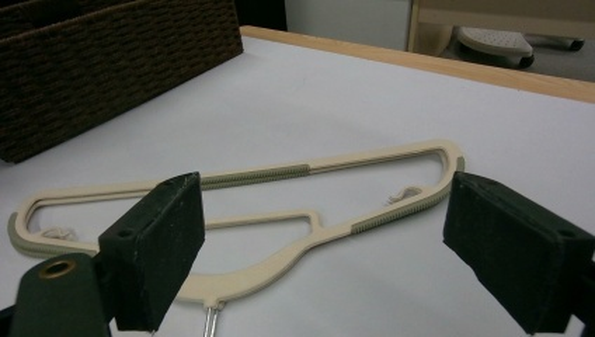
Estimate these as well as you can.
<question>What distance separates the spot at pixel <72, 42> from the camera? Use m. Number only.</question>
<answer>0.349</answer>
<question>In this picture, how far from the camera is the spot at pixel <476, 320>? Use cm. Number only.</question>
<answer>17.5</answer>
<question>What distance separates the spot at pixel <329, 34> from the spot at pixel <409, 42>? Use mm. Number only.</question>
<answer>449</answer>
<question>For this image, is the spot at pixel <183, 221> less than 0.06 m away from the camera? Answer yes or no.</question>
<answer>no</answer>
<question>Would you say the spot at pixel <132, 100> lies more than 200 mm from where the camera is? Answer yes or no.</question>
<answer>yes</answer>
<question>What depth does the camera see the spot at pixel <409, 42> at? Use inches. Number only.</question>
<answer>55.9</answer>
